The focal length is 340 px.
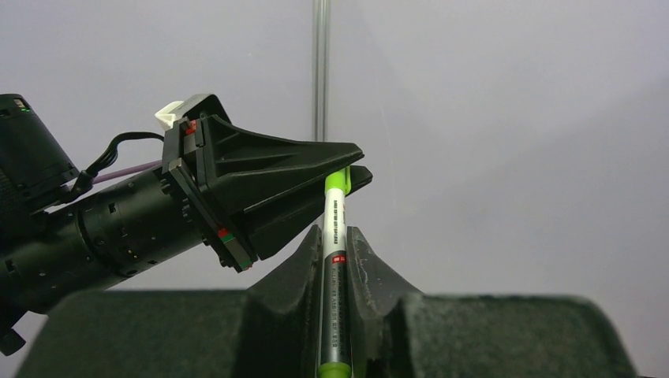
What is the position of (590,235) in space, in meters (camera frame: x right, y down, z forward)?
(0.452, 0.076, 0.604)

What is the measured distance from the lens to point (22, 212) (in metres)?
0.188

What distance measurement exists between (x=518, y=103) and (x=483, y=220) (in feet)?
0.788

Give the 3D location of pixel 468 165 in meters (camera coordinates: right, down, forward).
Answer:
(0.272, -0.057, 0.712)

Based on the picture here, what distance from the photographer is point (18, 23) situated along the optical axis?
493 mm

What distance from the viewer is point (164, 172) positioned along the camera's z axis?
173mm

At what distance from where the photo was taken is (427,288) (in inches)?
32.48

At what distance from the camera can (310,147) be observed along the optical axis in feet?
0.663

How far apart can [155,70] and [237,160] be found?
0.518 m

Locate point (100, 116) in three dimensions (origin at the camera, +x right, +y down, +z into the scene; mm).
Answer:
(-377, -122, 536)

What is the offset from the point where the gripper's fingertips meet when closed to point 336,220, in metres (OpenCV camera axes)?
(0.000, -0.005, 0.010)

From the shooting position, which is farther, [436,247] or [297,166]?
[436,247]

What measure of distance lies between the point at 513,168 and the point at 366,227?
0.387 meters

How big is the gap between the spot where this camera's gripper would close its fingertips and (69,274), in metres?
0.166

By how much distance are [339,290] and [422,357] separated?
0.088 metres

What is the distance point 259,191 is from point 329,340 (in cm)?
9.6

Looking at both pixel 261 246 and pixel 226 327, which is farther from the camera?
pixel 261 246

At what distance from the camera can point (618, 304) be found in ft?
1.959

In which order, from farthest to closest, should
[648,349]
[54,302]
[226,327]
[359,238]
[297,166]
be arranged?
[648,349] → [54,302] → [297,166] → [359,238] → [226,327]

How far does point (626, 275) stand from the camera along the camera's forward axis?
0.583m

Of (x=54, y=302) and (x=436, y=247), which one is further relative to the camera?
(x=436, y=247)

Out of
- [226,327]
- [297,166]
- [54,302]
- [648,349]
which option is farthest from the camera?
[648,349]

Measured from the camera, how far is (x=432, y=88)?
0.727 m

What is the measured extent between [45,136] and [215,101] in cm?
11.3

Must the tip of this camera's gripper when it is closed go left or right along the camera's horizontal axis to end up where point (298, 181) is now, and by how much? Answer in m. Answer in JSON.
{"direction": "left", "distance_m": 0.020}

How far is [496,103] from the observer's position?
25.85 inches

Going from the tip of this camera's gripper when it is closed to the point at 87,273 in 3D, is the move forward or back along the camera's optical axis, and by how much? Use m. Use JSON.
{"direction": "forward", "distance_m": 0.050}
